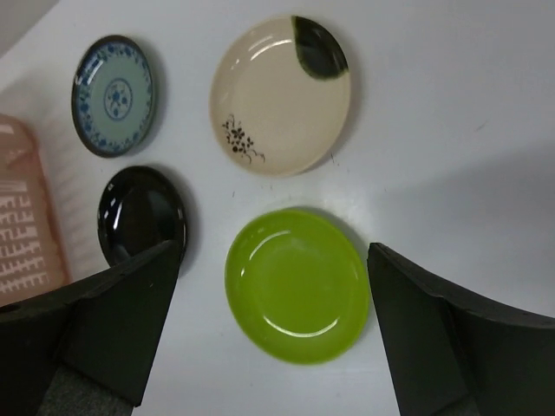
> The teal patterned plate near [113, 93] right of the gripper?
no
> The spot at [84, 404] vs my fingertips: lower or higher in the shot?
lower
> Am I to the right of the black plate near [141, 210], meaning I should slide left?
yes
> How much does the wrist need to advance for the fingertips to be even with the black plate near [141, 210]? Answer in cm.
approximately 18.3 cm
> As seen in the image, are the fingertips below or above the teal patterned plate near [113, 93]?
below
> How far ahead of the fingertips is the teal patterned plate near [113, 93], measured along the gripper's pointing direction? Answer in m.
approximately 0.310 m
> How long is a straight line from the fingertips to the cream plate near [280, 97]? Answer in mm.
approximately 225 mm
